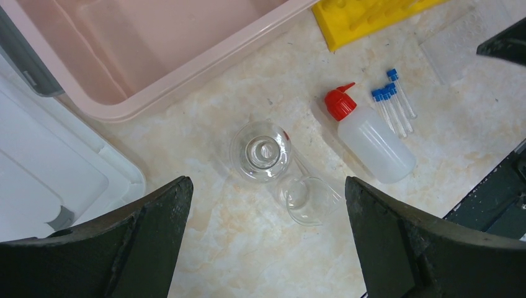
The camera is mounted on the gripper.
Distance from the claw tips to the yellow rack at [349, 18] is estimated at 0.339 m.
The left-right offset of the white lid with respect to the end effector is 0.252 m to the left.
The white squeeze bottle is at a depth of 0.351 m.
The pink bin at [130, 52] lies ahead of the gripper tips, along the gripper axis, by 0.238 m.
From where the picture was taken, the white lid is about 0.329 m away.
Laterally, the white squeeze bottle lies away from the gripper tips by 0.129 m to the right.
